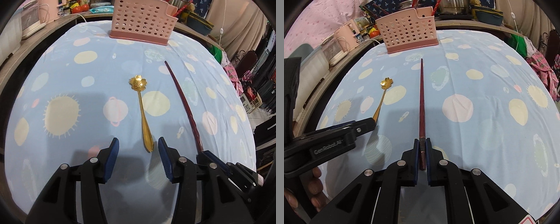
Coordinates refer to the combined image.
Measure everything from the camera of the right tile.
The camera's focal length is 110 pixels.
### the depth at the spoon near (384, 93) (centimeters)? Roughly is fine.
20 cm

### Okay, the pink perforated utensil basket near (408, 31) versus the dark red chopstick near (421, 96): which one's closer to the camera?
The dark red chopstick

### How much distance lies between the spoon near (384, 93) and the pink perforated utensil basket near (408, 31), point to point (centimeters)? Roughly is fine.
23 cm

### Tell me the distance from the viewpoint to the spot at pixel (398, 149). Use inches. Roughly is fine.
5 in

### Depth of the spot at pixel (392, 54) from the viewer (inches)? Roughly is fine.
12 in

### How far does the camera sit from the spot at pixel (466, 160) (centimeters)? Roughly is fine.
11 cm

